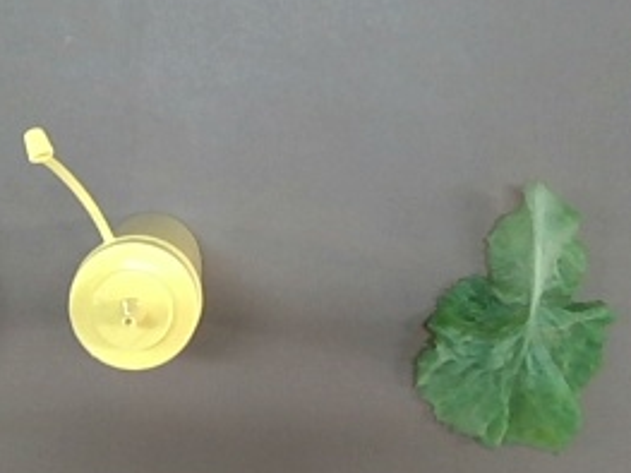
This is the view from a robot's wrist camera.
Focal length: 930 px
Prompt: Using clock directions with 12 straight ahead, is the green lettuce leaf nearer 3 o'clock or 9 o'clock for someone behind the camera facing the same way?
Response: 3 o'clock.

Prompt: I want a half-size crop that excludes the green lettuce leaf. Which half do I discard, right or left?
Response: Right.

